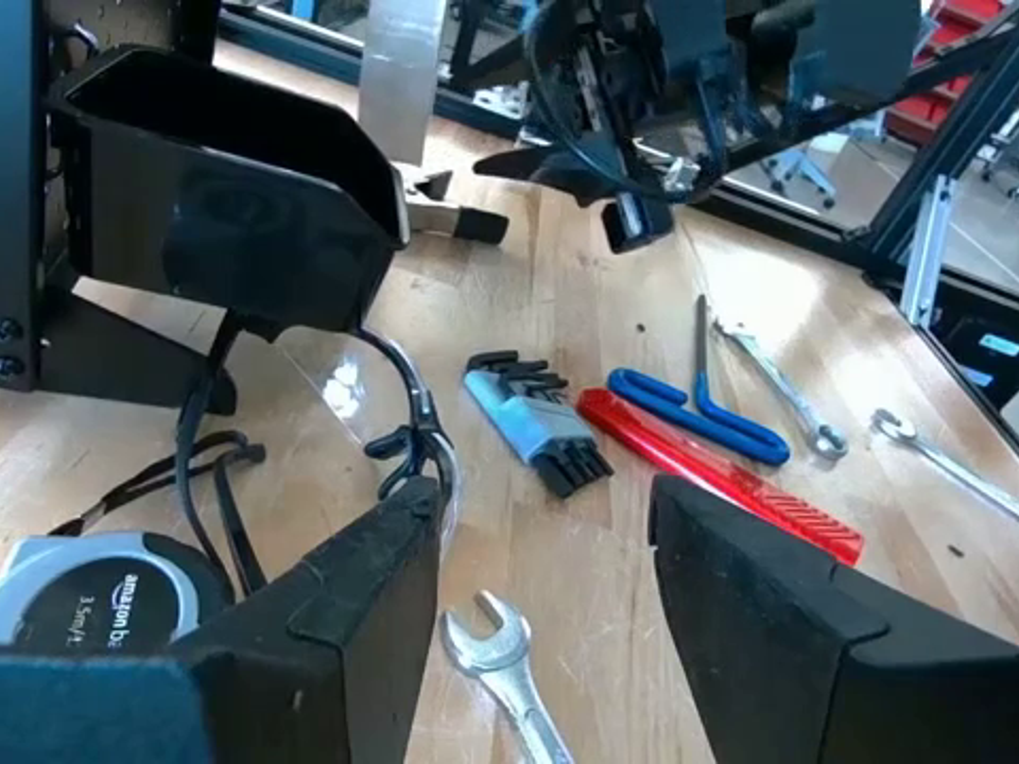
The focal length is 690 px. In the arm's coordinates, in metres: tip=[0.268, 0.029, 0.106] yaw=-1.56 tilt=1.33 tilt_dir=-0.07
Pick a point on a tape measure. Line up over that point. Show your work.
Tape measure: at (88, 595)
Spot straight below the gripper: below the picture
Error right in the picture ≈ -0.087 m
Error up in the picture ≈ 0.027 m
Picture right, in the arm's axes = (cos(yaw), sin(yaw)) = (cos(-1.56), sin(-1.56)) = (0.011, -1.000)
Picture up, in the arm's axes = (-sin(yaw), cos(yaw)) = (1.000, 0.011)
Move = error right × picture right + error up × picture up = -0.087 × (0.011, -1.000) + 0.027 × (1.000, 0.011) = (0.026, 0.087) m
Target = tip + move = (0.268, 0.029) + (0.026, 0.087) = (0.294, 0.116) m
Length of the move = √(0.026² + 0.087²) = 0.091 m
Lined up already (within 0.02 m)? 0.091 ≥ 0.02, so no
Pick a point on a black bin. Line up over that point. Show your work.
Black bin: at (223, 181)
Spot straight below the gripper: below the picture
Error right in the picture ≈ -0.091 m
Error up in the picture ≈ 0.123 m
Picture right, in the arm's axes = (cos(yaw), sin(yaw)) = (cos(-1.56), sin(-1.56)) = (0.011, -1.000)
Picture up, in the arm's axes = (-sin(yaw), cos(yaw)) = (1.000, 0.011)
Move = error right × picture right + error up × picture up = -0.091 × (0.011, -1.000) + 0.123 × (1.000, 0.011) = (0.122, 0.092) m
Target = tip + move = (0.268, 0.029) + (0.122, 0.092) = (0.390, 0.121) m
Length of the move = √(0.122² + 0.092²) = 0.153 m
Lined up already (within 0.02 m)? 0.153 ≥ 0.02, so no
